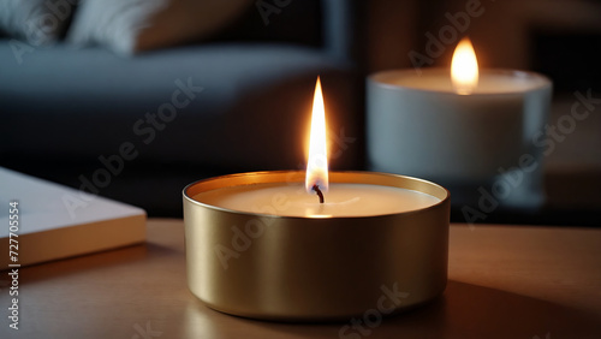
Estimate the white ceramic candle holder at (460, 131)'s real width, not how big it looks in the image. -> To grasp the white ceramic candle holder at (460, 131), the gripper must open about 0.077 m.
Between the two, the gold metal candle tin at (315, 255) and the candle flame at (317, 146), which is the larger? -> In actual size, the bigger of the candle flame at (317, 146) and the gold metal candle tin at (315, 255) is the gold metal candle tin.
From where the camera stands, is the white ceramic candle holder at (460, 131) or the white candle at (310, 202) closer? -> Between the white candle at (310, 202) and the white ceramic candle holder at (460, 131), the nearer to the camera turns out to be the white candle.
What's the camera's distance to the gold metal candle tin at (315, 255)? -> The range from the camera to the gold metal candle tin at (315, 255) is 0.359 m.
What's the span of the white candle at (310, 202) along its longest direction? -> The longest side of the white candle at (310, 202) is approximately 0.080 m.
What's the camera depth reading for the candle flame at (317, 146)? -> Seen from the camera, the candle flame at (317, 146) lies at a depth of 0.405 m.
